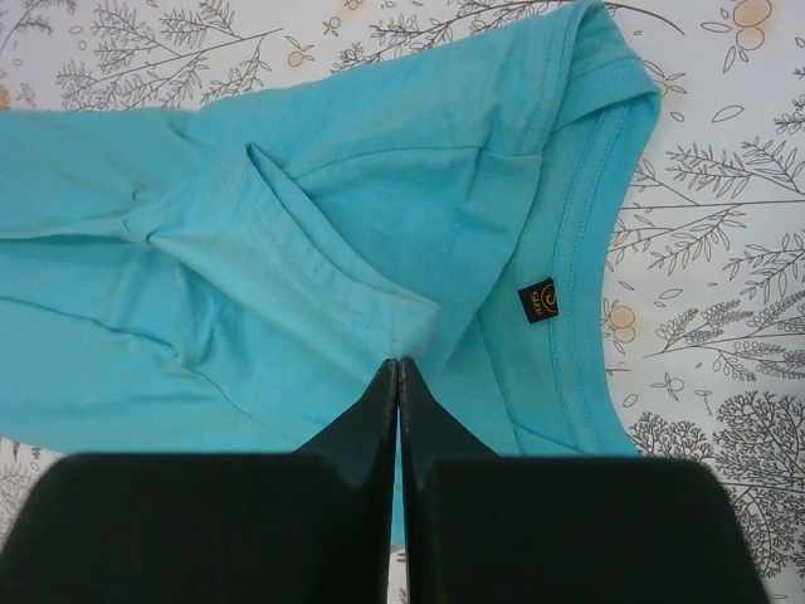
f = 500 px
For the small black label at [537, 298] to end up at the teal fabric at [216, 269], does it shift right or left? left
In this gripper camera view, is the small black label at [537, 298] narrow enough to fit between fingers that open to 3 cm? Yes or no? yes
